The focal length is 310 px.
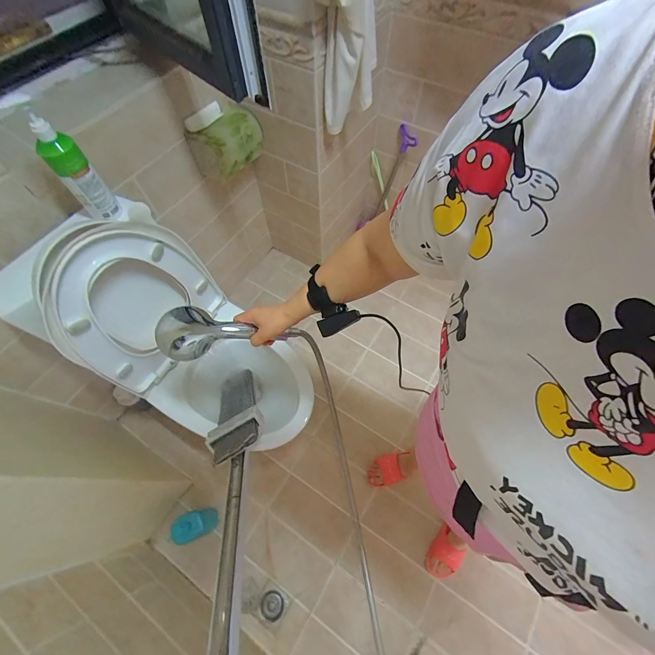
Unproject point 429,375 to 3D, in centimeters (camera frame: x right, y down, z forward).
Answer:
(43.8, 20.8, 132.9)

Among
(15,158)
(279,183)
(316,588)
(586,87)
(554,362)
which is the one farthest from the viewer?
(279,183)

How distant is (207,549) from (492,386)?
4.145 feet

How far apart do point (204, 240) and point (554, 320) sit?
1.235 metres

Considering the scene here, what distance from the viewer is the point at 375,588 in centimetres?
100.4

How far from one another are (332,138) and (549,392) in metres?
1.041

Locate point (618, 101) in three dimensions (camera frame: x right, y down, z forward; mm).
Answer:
(140, -109, 149)

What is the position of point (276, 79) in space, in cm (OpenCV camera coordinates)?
(-14.1, -69.1, 85.9)

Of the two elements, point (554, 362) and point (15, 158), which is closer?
point (554, 362)

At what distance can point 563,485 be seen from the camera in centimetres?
19.9

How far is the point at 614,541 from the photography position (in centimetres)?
18.2

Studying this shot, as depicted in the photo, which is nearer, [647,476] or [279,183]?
[647,476]

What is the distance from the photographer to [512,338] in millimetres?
212

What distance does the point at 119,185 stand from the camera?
82.4 cm

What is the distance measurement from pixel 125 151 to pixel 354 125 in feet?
2.454

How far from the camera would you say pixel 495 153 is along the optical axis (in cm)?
19.0

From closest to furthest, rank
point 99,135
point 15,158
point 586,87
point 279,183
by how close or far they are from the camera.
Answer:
point 586,87 → point 15,158 → point 99,135 → point 279,183

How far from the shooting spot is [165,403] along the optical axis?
876 mm

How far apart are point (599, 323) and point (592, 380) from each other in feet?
0.116

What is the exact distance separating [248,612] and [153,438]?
26.54 inches

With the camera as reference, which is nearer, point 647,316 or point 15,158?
point 647,316

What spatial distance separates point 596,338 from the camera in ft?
0.588

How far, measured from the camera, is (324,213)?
1.265 metres
